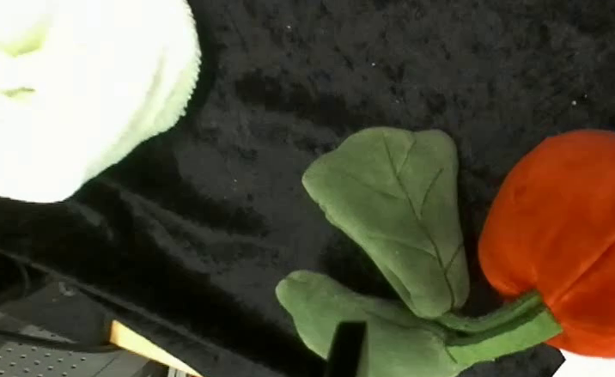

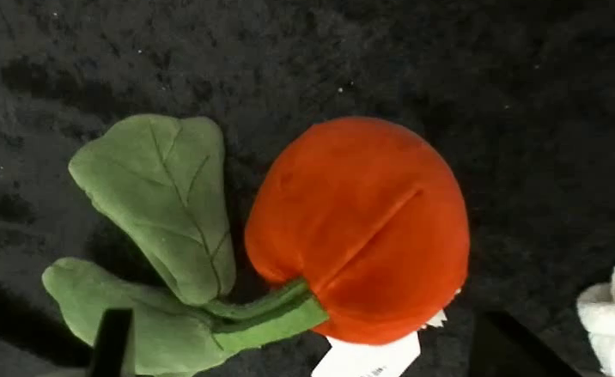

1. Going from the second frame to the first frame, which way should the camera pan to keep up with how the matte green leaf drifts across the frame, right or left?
right
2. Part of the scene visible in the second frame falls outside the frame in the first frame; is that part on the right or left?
right
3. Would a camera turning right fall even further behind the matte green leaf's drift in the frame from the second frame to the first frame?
no
